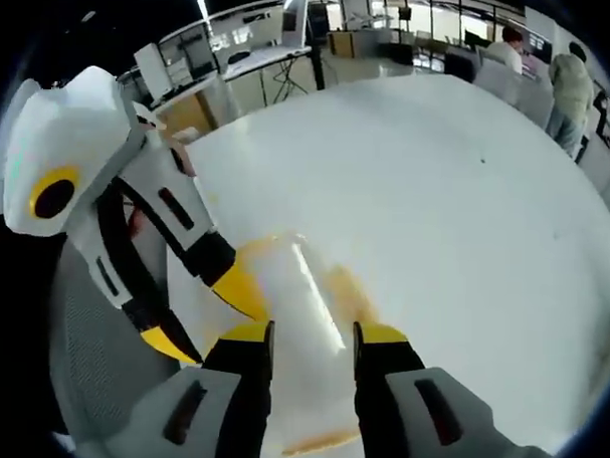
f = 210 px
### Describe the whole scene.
A large white table fills most of the view, with yellow-tipped gripper jaws at the bottom and another white and black gripper on the left. A clear, shiny item with orange-brown edges lies near the jaws. Behind the table is a bright room with desks and equipment, and two people are at the upper right.

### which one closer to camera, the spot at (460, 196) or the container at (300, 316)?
the container at (300, 316)

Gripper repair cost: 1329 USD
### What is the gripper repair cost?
The gripper repair cost is 1329 USD.

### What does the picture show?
A wide-angle view shows black and grey grippers with yellow tips over a white table, with a clear, shiny object between the jaws at the bottom.

